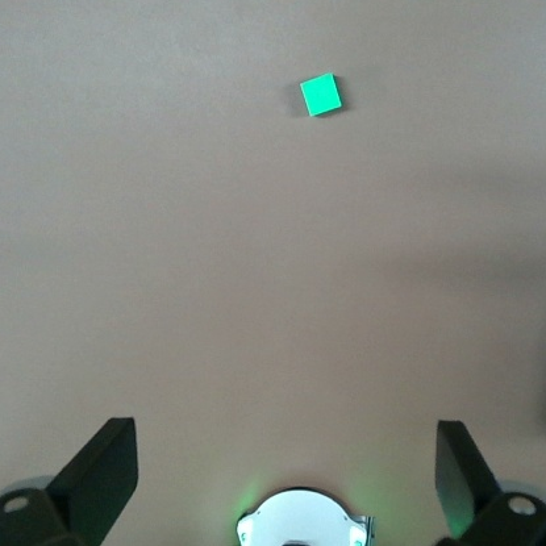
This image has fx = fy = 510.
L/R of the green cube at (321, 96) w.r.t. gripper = Right
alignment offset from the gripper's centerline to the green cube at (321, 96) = 1 centimetre to the right, then 20 centimetres up
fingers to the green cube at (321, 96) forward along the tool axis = 40 centimetres
